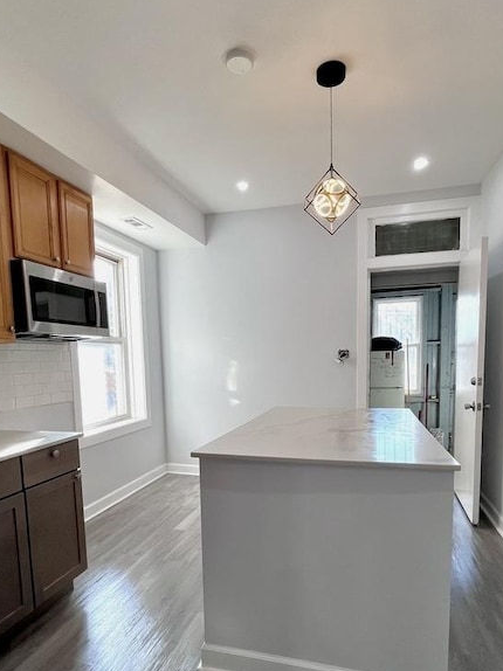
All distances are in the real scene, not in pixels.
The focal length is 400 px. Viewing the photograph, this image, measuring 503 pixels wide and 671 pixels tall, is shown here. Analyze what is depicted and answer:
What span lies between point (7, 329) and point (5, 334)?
4 centimetres

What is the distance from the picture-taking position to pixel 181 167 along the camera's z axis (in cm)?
334

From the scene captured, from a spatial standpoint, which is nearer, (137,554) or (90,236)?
(137,554)

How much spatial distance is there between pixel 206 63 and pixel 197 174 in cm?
126

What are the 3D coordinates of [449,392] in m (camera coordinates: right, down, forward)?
(2.65, 0.80, 5.31)

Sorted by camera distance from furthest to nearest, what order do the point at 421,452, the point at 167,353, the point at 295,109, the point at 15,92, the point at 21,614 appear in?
1. the point at 167,353
2. the point at 295,109
3. the point at 15,92
4. the point at 21,614
5. the point at 421,452

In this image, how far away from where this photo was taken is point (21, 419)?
2551 millimetres

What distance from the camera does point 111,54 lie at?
7.09 feet

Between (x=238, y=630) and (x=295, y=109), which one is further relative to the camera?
(x=295, y=109)

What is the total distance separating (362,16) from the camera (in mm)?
1960

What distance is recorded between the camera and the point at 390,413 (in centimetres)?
231

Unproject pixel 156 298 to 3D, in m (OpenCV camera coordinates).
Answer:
(-1.00, -0.34, 4.38)

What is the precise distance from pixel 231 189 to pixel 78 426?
7.79 feet

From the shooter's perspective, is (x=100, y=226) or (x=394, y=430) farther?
(x=100, y=226)

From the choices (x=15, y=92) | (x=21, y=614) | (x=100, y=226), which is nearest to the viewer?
(x=21, y=614)

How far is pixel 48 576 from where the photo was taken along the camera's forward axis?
183 centimetres

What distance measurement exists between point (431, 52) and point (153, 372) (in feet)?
10.8

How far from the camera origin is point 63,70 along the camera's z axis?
2.27 meters

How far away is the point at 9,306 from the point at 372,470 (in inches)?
78.6

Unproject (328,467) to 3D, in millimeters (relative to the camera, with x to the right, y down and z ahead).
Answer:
(275, 480, 1383)

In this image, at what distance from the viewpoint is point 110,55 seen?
2.17m

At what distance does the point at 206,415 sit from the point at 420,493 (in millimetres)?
3155

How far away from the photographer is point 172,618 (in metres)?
1.80
